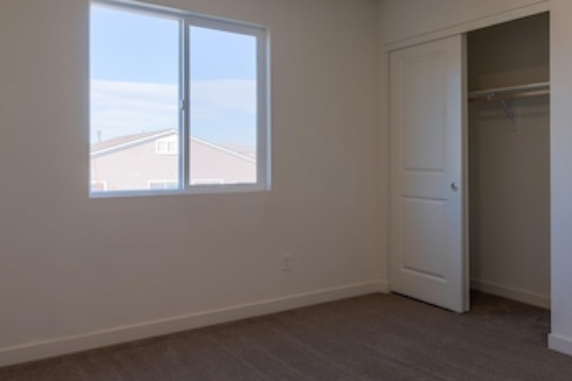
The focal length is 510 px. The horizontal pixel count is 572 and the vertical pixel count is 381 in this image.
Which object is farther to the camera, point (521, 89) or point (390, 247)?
point (390, 247)

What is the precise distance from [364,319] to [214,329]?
1046mm

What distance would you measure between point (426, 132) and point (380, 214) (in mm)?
868

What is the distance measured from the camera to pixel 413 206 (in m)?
4.12

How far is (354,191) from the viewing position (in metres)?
4.27

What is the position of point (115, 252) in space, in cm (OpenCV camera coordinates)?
(-103, 38, 332)

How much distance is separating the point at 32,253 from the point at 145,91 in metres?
1.18

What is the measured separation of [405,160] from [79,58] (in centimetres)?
249

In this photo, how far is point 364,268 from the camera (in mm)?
4351

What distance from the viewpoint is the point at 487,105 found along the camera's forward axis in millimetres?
4209

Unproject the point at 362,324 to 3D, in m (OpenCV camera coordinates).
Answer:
(0.55, 0.94, 3.55)

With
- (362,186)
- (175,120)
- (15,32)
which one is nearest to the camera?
(15,32)

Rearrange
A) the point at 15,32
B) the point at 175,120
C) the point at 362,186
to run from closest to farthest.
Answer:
1. the point at 15,32
2. the point at 175,120
3. the point at 362,186

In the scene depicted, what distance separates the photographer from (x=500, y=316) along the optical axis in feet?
11.9

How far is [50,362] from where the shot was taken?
10.1ft

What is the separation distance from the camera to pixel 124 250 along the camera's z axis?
132 inches

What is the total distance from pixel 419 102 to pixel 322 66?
837 millimetres

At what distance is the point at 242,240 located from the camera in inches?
149

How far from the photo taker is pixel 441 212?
386 centimetres

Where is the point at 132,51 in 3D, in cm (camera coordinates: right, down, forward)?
(-97, -90, 341)

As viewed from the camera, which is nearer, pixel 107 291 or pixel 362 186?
pixel 107 291

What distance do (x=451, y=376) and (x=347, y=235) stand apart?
1777 millimetres

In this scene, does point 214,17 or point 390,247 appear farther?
point 390,247
